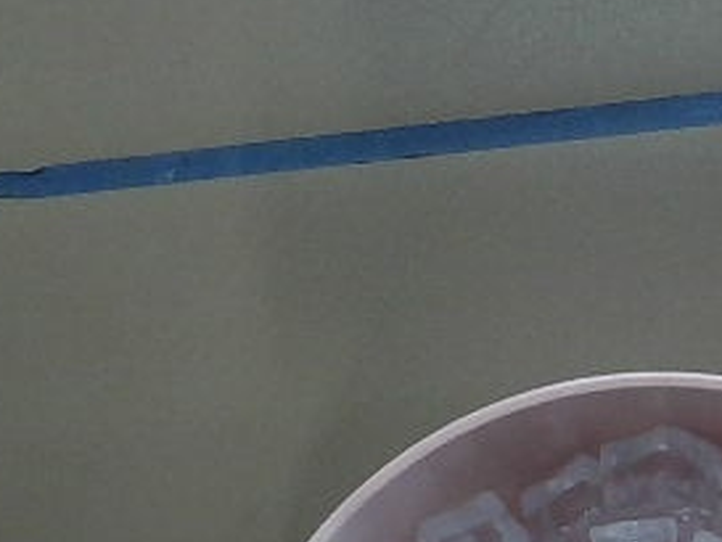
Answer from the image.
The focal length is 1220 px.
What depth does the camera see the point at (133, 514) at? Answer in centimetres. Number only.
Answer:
39.1
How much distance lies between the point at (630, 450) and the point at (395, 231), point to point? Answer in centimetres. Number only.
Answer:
11.2
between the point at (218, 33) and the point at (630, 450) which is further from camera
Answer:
point at (218, 33)
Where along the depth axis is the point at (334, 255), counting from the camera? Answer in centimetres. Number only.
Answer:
38.8
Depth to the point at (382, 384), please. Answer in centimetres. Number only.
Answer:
37.9
